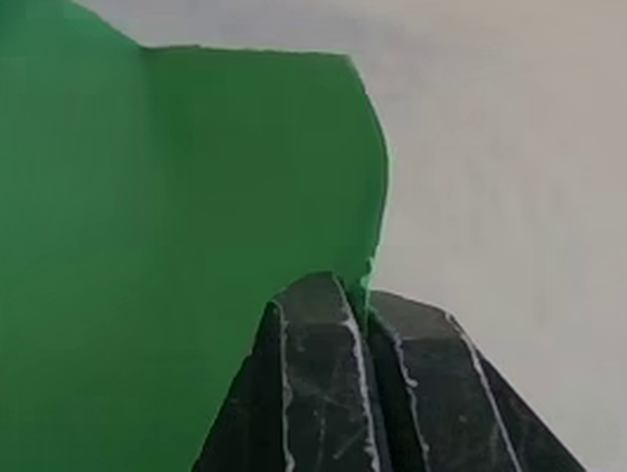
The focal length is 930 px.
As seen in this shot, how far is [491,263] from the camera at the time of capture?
0.163m

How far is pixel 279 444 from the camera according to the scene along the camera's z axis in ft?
0.219

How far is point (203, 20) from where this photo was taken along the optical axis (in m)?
0.173

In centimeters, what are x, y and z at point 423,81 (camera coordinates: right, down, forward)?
(2.2, -3.1, 18.6)

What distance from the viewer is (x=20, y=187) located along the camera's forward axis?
13.4 centimetres

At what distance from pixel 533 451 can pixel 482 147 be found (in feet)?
0.386

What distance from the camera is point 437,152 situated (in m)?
0.174

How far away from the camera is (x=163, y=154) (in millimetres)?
143

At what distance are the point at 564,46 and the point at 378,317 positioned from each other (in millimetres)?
151

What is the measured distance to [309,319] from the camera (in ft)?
0.260

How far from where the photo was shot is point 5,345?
12.1cm

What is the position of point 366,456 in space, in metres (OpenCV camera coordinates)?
(0.004, 0.015, 0.066)

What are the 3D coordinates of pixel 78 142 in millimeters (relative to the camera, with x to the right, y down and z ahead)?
(-36, -14, 141)

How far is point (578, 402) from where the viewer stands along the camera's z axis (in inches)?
6.02
